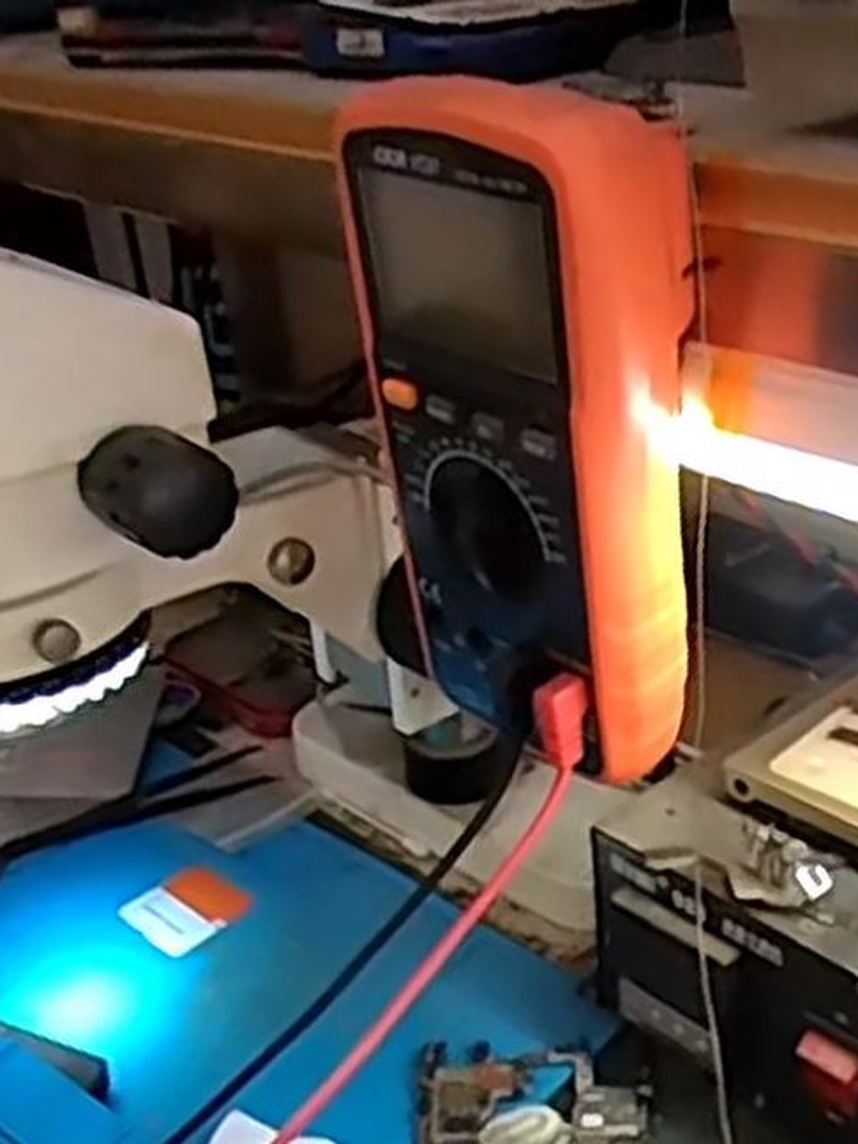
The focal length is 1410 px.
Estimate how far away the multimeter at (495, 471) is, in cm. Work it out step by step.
Opposite edges: (530, 84), (601, 779)
Real size ≈ 18.2 cm
Size in pixels = √((601 − 530)² + (779 − 84)²) = 699 px
Distance from the camera = focal length × real size ÷ size in pixels = 1410 × 18.2 ÷ 699 = 36.7 cm
